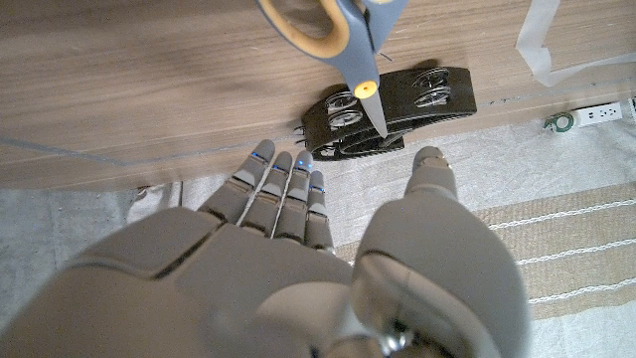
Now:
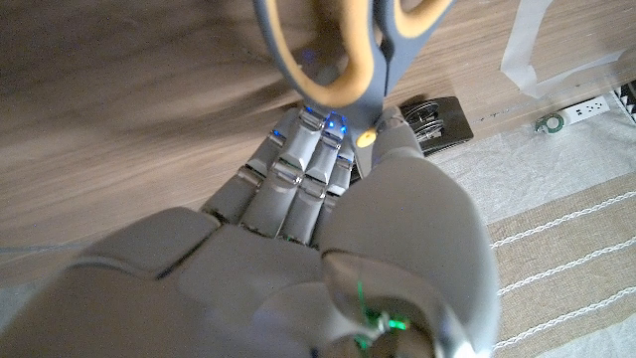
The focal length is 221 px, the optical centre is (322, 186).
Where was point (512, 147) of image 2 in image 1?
[517, 140]
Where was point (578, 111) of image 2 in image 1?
[591, 114]
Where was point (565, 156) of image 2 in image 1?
[566, 158]
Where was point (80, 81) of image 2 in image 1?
out of view
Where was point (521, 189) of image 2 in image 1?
[515, 182]
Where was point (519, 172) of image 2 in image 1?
[517, 166]
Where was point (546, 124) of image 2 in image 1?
[555, 123]
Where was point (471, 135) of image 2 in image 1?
[474, 110]
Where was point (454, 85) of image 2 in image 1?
[469, 54]
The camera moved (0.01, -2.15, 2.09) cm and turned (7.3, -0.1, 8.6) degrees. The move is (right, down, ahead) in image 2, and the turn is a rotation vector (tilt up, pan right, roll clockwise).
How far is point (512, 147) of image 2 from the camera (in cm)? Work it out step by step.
Same point in image 1: (517, 140)
Lens distortion: small
Corrected for the turn = (517, 140) rotated by (-7.3, 0.1, -8.6) degrees = (506, 141)
Parallax in x = 506 − 512 = -6 px, too small to triangulate
Depth ≈ 69.1 cm
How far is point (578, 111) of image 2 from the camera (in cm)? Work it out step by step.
Same point in image 1: (591, 114)
Lens distortion: small
Corrected for the turn = (591, 114) rotated by (-7.3, 0.1, -8.6) degrees = (569, 107)
Parallax in x = 569 − 578 = -9 px, too small to triangulate
Depth ≈ 65.5 cm
